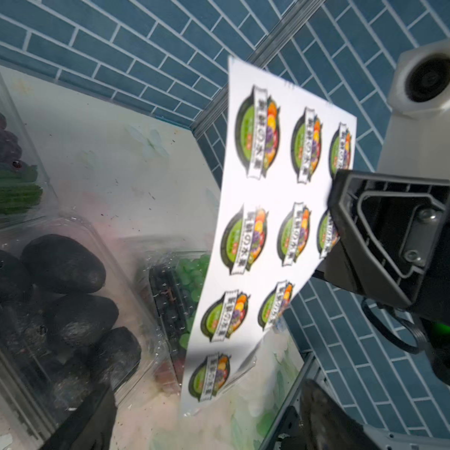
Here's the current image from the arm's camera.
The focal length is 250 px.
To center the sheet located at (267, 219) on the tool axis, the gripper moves 21 millimetres right and 55 millimetres up.
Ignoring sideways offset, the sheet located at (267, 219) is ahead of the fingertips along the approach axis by 17 millimetres.
